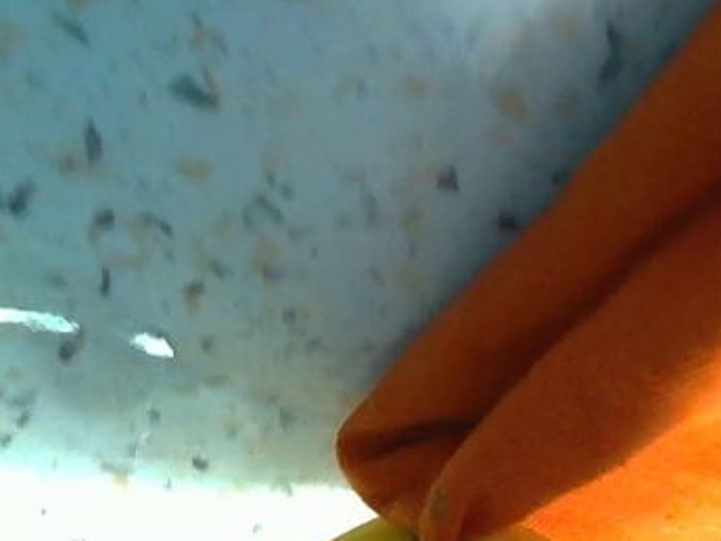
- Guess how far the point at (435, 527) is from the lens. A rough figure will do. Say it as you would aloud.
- eight centimetres
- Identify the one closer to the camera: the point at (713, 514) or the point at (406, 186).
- the point at (406, 186)
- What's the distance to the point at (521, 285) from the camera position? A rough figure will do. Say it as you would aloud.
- eight centimetres
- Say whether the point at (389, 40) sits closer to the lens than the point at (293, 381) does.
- yes
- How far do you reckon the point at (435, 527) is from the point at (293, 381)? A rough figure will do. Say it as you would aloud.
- two centimetres
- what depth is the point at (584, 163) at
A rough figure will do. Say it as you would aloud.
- seven centimetres
